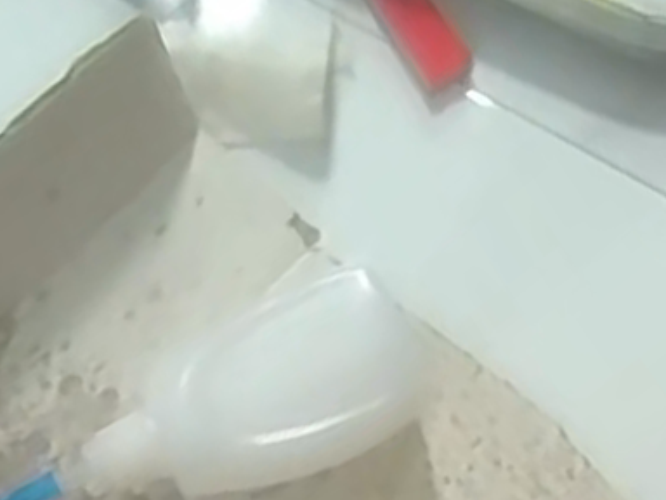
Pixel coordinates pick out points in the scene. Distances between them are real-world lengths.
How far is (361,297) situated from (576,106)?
9.5 cm

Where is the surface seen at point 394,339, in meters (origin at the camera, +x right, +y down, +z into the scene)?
(0.015, 0.022, 0.323)

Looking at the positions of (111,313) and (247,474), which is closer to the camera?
(247,474)

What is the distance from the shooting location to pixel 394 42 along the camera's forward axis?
378 mm

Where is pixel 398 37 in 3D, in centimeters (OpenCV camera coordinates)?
(1.9, -6.1, 37.8)

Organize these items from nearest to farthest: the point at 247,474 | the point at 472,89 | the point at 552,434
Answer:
the point at 247,474, the point at 552,434, the point at 472,89

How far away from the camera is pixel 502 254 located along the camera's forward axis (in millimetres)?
369

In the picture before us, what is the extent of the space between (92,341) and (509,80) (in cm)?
13.7

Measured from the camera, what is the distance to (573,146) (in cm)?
37.0

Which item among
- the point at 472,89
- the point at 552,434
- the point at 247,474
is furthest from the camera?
the point at 472,89

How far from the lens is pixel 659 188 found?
1.198 ft

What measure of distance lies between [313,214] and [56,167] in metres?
0.074

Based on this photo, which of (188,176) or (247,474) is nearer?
(247,474)

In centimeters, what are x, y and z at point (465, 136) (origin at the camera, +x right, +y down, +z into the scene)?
(3.8, -3.2, 37.4)

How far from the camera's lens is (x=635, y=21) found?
37.1 centimetres

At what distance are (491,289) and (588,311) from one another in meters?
0.027

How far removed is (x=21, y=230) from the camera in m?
0.323

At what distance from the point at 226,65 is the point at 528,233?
0.096 metres

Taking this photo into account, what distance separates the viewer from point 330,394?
31.1cm

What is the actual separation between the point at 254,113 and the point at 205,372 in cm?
8.8

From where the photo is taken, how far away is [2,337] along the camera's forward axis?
33.5 centimetres

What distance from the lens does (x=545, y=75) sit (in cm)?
37.4

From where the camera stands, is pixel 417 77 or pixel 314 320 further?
pixel 417 77
